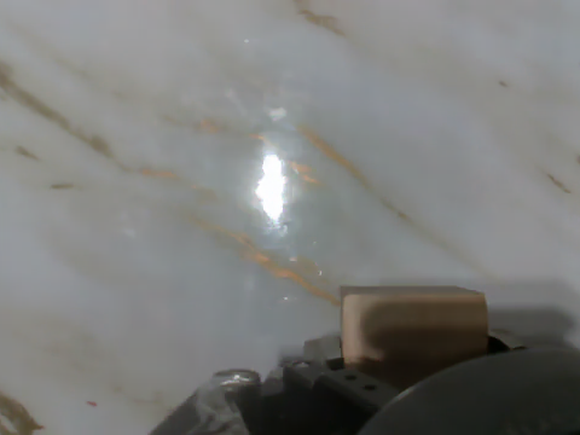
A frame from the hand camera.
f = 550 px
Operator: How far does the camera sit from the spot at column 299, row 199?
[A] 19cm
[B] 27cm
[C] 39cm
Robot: B
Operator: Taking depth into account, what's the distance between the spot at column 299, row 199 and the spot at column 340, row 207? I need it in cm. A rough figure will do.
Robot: 2cm
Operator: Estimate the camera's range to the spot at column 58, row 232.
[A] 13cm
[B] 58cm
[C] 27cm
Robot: C
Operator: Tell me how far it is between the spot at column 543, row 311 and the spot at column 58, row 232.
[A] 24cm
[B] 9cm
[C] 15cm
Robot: A
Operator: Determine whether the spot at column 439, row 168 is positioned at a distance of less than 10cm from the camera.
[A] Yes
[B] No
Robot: B
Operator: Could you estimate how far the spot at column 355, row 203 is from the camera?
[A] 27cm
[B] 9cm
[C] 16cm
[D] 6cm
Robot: A
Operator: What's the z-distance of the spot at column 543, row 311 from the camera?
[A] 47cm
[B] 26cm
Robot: B
